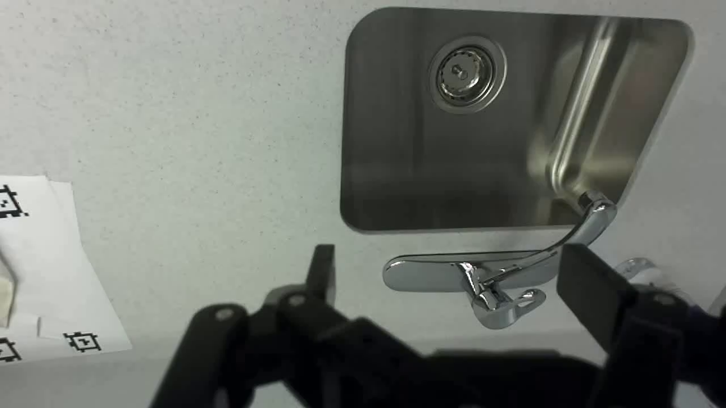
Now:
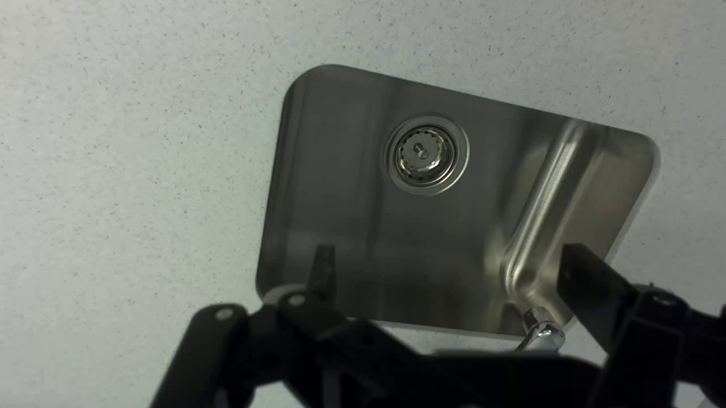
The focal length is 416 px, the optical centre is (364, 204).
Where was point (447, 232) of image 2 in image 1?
[493, 144]
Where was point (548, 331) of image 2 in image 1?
[602, 206]
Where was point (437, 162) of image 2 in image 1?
[476, 80]
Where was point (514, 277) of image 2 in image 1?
[559, 176]
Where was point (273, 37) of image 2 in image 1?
out of view
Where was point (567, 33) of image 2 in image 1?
out of view
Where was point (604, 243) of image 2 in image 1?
[644, 131]
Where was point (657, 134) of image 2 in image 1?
[690, 17]
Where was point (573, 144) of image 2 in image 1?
[607, 39]
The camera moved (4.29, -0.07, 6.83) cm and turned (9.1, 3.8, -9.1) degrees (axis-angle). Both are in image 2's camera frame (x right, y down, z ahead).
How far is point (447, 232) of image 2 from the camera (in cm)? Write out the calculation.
Match in image 1: (493, 144)
Lens distortion: small
Without the rotation = (493, 144) rotated by (-9.1, -3.8, 9.1) degrees = (465, 229)
Shift in x = 465 − 447 = 18 px
Pixels from centre = 465 − 364 = 101 px
Depth = (focal length × move right − pixels from centre × move ahead) / shift = (416 × 4.29 − 101 × 6.83) / 18 = (1784.64 − 689.83) / 18 = 1094.81 / 18 = 60.8 cm
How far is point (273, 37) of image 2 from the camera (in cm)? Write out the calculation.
Match in image 1: out of view, so can't triangulate
Depth ≈ 33.2 cm
